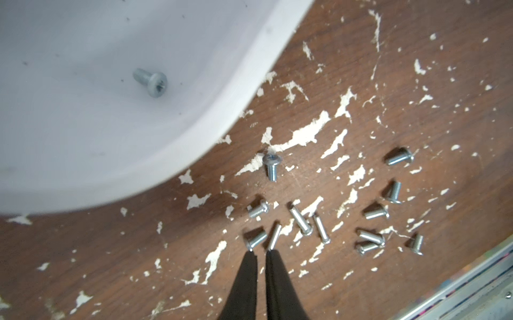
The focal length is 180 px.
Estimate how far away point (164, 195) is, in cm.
10.4
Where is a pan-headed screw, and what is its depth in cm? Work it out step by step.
Position in the image: (305, 227)
Endpoints: (289, 207), (310, 234)
Span in pixels = √((310 - 289)² + (234 - 207)²) = 34 px
Actual span ≈ 2.4 cm
Depth = focal length · actual span / span in pixels = 180 · 2.4 / 34 = 12.7 cm
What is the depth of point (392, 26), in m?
0.108
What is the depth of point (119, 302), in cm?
11.5
